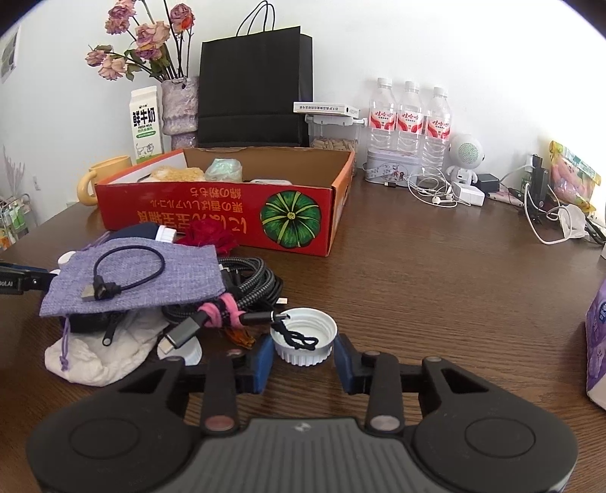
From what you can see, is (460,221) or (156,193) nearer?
(156,193)

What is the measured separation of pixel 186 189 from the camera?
0.877 feet

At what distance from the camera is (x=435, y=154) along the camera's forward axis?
1.758 feet

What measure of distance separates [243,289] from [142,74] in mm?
900

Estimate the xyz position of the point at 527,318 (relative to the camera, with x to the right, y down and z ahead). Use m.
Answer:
(0.212, 0.043, 0.203)

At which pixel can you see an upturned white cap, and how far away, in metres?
(303, 353), 0.137 metres

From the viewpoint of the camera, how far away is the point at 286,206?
0.255 m

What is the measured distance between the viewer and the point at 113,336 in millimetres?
159

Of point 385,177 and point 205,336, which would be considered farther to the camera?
point 385,177

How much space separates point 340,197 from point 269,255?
99 millimetres

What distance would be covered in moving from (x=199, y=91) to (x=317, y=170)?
1.233 ft

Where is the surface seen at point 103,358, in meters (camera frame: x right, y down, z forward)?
(-0.134, 0.057, 0.147)

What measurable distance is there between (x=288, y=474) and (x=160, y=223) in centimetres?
32.6

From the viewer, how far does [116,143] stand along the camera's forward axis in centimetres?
76.5

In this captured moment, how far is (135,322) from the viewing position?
0.579 feet

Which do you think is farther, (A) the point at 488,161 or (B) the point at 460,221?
(A) the point at 488,161

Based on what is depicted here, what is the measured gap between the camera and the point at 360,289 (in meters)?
0.240

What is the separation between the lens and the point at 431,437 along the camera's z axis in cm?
4.8

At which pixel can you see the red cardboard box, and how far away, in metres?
(212,212), 0.278 metres
